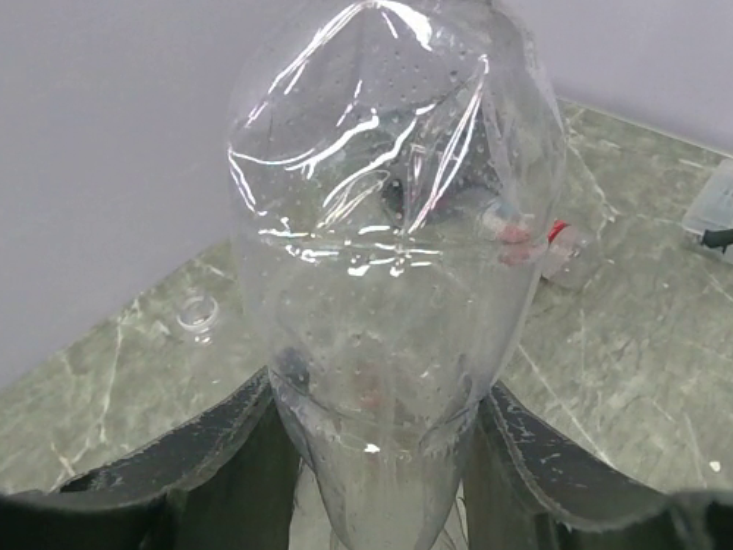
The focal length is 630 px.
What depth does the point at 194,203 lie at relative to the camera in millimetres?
820

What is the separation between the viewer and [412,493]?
99mm

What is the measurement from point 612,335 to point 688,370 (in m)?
0.081

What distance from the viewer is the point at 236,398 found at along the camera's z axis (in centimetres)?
11.2

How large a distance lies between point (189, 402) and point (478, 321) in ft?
2.074

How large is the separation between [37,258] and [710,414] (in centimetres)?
70.9

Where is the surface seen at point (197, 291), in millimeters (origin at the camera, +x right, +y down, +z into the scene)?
(-207, 21, 798)

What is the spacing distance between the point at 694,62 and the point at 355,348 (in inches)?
36.27

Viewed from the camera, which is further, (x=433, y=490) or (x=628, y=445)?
(x=628, y=445)

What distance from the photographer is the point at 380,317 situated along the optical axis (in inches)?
3.45

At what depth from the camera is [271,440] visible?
10.6cm

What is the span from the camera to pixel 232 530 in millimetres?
84

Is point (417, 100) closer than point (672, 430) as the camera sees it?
Yes

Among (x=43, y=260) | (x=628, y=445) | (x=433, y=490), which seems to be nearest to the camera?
(x=433, y=490)

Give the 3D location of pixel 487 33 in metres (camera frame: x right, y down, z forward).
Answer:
(0.018, -0.035, 0.091)

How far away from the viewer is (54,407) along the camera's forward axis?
704mm

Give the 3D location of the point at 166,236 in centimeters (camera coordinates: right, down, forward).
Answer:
(-24.8, -4.7, 81.1)

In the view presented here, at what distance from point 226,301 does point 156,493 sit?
719 mm

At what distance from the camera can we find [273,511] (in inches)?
4.26

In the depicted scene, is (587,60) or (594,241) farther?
(587,60)

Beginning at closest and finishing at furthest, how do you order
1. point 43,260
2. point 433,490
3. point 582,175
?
1. point 433,490
2. point 43,260
3. point 582,175

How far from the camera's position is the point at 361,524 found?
0.336ft

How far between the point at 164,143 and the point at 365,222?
2.379ft
